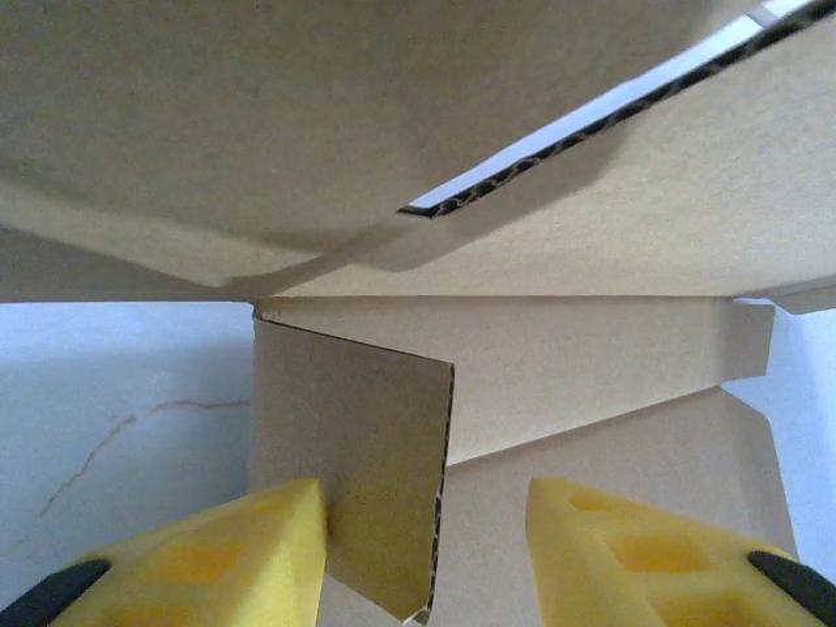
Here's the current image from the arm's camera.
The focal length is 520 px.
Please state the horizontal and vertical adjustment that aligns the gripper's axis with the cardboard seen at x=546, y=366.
4.5 centimeters right and 2.9 centimeters down
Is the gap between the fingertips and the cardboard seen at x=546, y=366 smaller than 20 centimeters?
Yes
